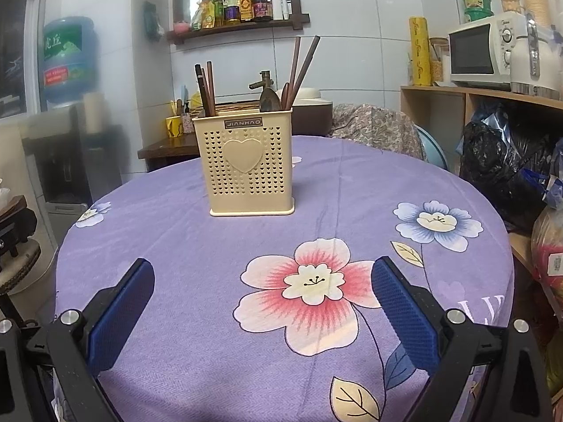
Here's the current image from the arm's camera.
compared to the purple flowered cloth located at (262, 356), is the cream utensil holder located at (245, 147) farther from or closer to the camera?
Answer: Farther
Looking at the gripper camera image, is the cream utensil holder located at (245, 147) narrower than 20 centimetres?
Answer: Yes
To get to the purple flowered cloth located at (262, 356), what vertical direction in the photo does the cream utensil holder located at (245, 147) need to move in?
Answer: Down
